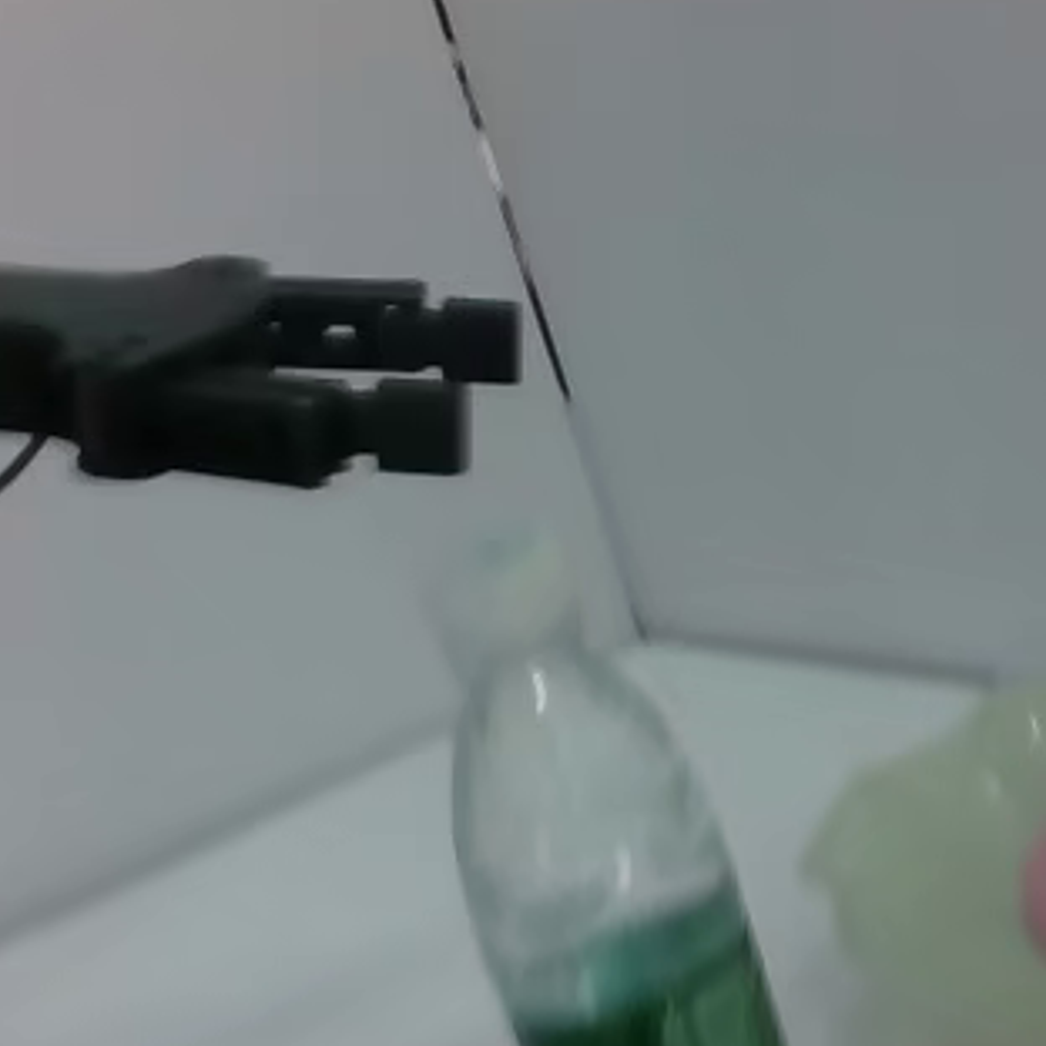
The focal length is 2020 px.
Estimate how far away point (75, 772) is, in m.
0.899
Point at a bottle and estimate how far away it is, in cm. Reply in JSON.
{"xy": [598, 876], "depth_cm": 43.0}
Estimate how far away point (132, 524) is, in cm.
89.6
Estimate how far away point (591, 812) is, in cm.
43.0
